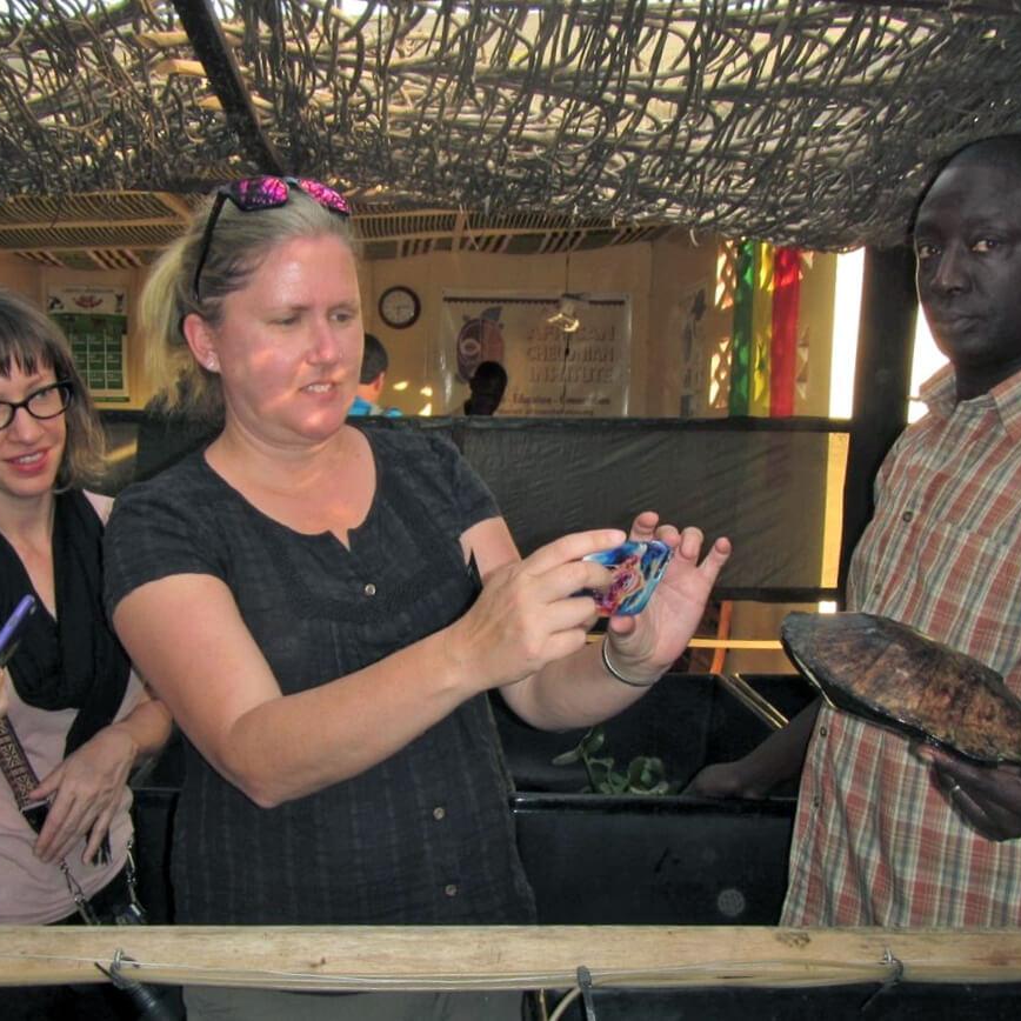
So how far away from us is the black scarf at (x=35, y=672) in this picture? The depth is 1.60 m.
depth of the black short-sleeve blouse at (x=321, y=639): Around 1.21 m.
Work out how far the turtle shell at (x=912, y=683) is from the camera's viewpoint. Looks like 1.23 m.
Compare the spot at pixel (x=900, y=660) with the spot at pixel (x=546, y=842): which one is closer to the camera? The spot at pixel (x=900, y=660) sits closer.
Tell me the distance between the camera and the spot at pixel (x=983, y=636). Roughly 1.32 m from the viewpoint.
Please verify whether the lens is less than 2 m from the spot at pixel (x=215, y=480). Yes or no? Yes
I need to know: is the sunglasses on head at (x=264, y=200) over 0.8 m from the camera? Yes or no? Yes
